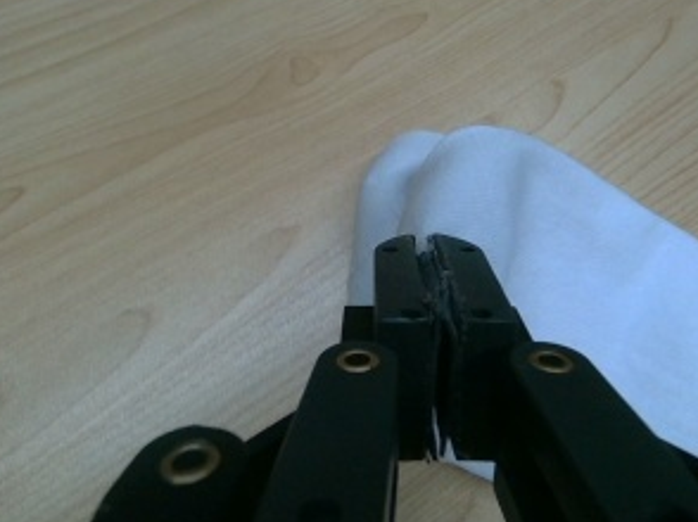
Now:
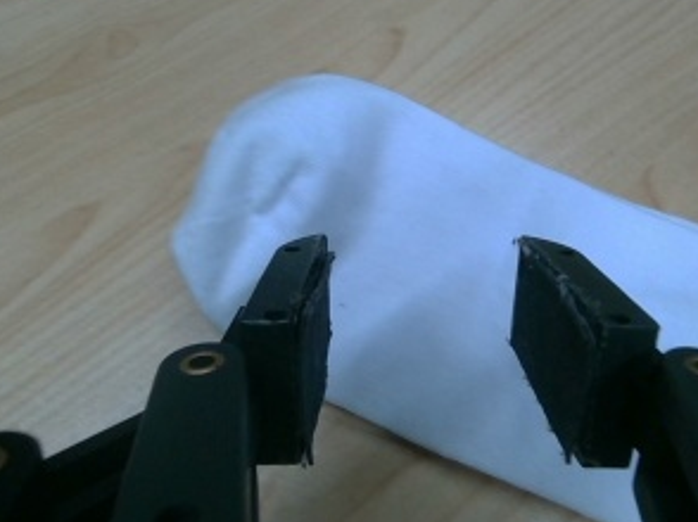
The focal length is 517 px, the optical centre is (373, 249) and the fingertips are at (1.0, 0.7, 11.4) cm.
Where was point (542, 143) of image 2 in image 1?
[696, 210]
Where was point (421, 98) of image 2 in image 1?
[581, 155]
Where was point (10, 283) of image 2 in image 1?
[227, 295]
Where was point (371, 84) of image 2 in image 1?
[533, 137]
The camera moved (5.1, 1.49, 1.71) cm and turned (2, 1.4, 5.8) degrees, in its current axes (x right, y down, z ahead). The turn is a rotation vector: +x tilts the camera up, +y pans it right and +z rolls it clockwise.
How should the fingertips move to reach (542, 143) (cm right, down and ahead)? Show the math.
Match in image 1: (696, 210)
Lens distortion: small
With the camera's turn undone = (696, 210) rotated by (-2, -1.4, -5.8) degrees = (673, 197)
Shift in x = 673 - 542 = 131 px
Pixels from centre = 673 - 373 = 300 px
Depth = (focal length · move right - pixels from centre · move ahead) / shift = (517 · 5.1 - 300 · 1.71) / 131 = (2636.7 - 513) / 131 = 2123.7 / 131 = 16.2 cm
Right of the camera = (x - centre x) · depth / focal length = (542 - 373) · 16.2 / 517 = 5.3 cm
Down from the camera = (y - centre y) · depth / focal length = (143 - 249) · 16.2 / 517 = -3.3 cm
From the fingertips = (right, down, depth) - fingertips = (5.3, -3.3, 16.2) - (1.0, 0.7, 11.4) = (4.3, -4.0, 4.8) cm
Would closing now pinch that exact spot? no
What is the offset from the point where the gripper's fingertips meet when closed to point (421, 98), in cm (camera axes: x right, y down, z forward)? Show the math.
Match in image 1: (581, 155)
Lens distortion: small
With the camera's turn undone = (581, 155) rotated by (-2, -1.4, -5.8) degrees = (556, 155)
Shift in x = 556 - 421 = 135 px
Pixels from centre = 556 - 373 = 183 px
Depth = (focal length · move right - pixels from centre · move ahead) / shift = (517 · 5.1 - 183 · 1.71) / 135 = (2636.7 - 312.93) / 135 = 2323.77 / 135 = 17.2 cm
Right of the camera = (x - centre x) · depth / focal length = (421 - 373) · 17.2 / 517 = 1.6 cm
Down from the camera = (y - centre y) · depth / focal length = (98 - 249) · 17.2 / 517 = -5.0 cm
From the fingertips = (right, down, depth) - fingertips = (1.6, -5.0, 17.2) - (1.0, 0.7, 11.4) = (0.6, -5.7, 5.8) cm
Would closing now pinch that exact spot? no
